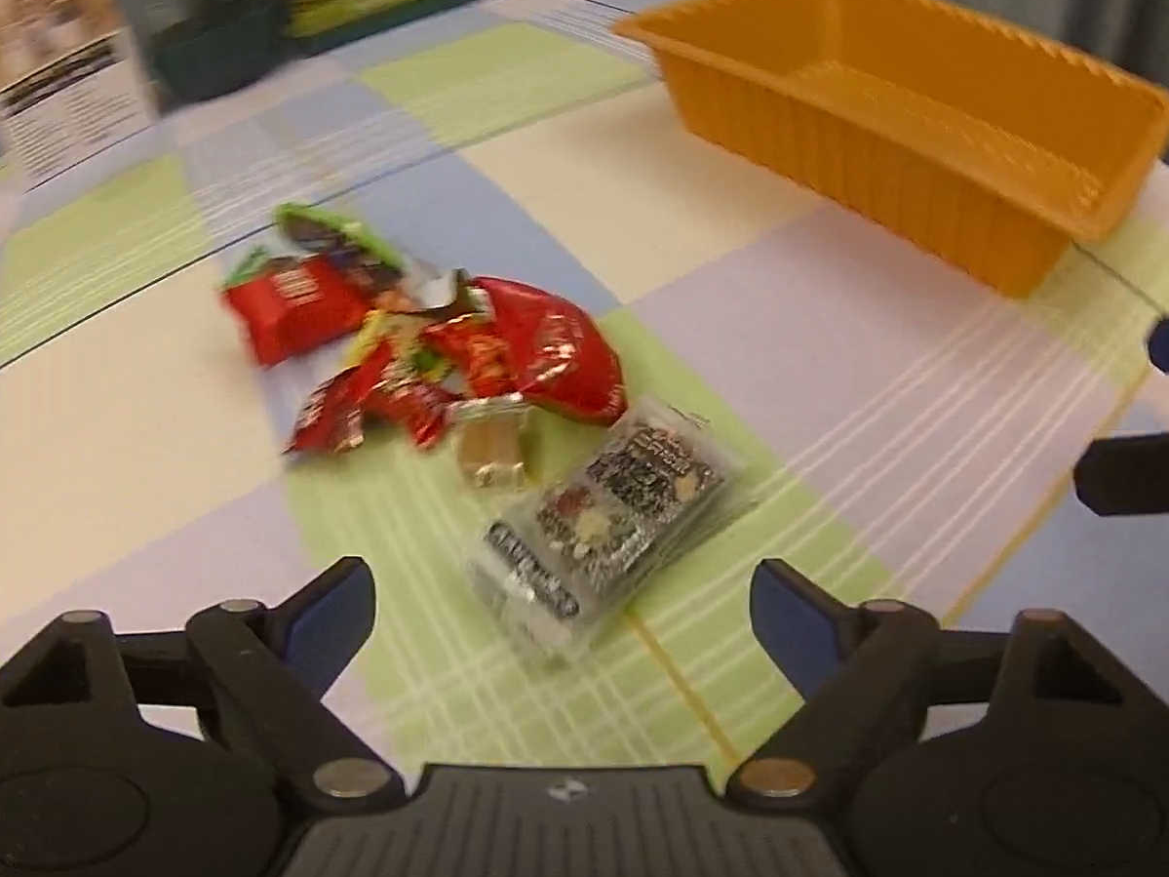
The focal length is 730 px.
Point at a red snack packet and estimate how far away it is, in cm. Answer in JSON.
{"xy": [565, 362], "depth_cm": 23.1}
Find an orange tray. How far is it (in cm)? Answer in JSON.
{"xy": [971, 133], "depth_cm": 37.9}
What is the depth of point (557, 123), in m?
0.415
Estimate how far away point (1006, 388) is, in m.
0.246
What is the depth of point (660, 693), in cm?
18.7
